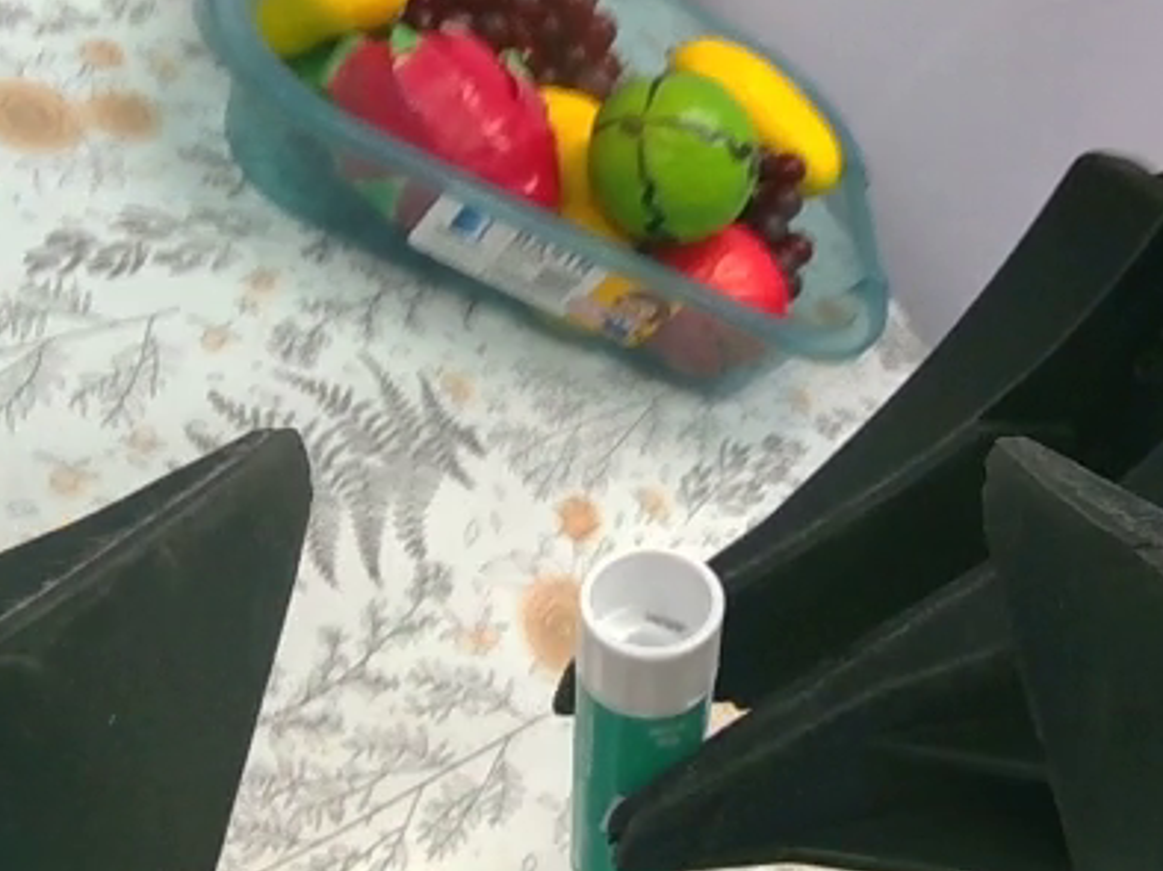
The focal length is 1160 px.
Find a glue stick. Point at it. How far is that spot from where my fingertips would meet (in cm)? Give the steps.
Where the fingertips would meet: pixel (642, 464), depth: about 14.9 cm
Glue stick: pixel (633, 757), depth: about 15.8 cm
Forward = object depth - fingertip depth = 15.8 - 14.9 = 0.9 cm
Right of the fingertips: about -0.1 cm
Down from the fingertips: about 4.1 cm
Total distance = sqrt(forward^2 + right^2 + down^2) = sqrt(0.9^2 + (-0.1)^2 + 4.1^2) = 4.2 cm
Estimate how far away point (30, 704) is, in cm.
8.5
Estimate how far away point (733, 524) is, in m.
0.571
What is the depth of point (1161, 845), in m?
0.098
